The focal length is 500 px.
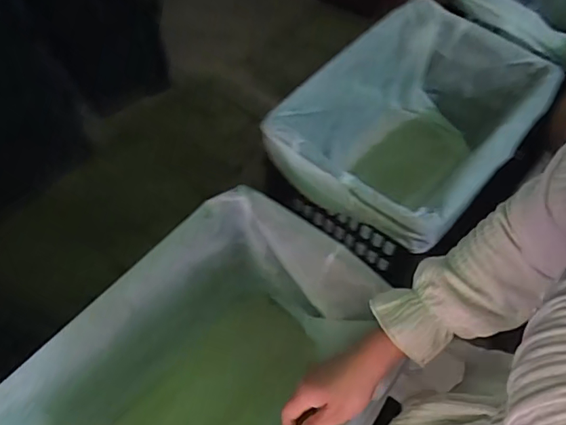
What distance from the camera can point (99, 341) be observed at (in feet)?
1.928

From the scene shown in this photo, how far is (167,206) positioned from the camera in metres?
1.513

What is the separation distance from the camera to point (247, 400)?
0.755 meters

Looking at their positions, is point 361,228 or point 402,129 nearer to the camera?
point 361,228

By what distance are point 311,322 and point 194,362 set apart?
0.596ft

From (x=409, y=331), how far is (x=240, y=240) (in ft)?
1.045

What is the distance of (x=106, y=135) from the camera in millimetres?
1725

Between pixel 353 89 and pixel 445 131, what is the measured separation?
243 millimetres

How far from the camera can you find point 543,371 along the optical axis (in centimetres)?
25.0

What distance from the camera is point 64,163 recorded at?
167.7 cm

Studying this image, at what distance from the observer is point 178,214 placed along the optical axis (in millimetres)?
1521

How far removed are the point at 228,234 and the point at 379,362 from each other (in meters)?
0.289

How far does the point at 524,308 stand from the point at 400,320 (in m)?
0.115

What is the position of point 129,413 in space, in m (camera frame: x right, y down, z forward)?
(-0.216, 0.282, 0.706)

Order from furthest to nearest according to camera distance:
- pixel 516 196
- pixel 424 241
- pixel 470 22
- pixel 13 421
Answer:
pixel 470 22, pixel 424 241, pixel 13 421, pixel 516 196

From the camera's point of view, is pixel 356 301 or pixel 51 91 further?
pixel 51 91

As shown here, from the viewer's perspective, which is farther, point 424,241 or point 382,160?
point 382,160

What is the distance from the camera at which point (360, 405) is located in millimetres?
490

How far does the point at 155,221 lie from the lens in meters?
1.541

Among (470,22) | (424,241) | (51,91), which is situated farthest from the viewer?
(51,91)

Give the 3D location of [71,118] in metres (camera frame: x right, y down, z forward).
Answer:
(-0.687, -0.304, 1.645)

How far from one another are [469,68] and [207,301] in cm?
65.1

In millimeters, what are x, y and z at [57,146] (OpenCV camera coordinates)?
(-736, -217, 1657)
